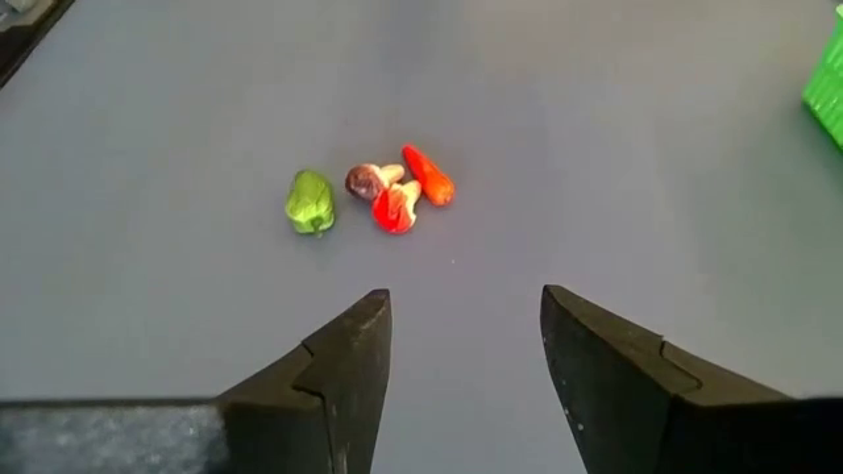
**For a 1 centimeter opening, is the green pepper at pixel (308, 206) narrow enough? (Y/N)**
N

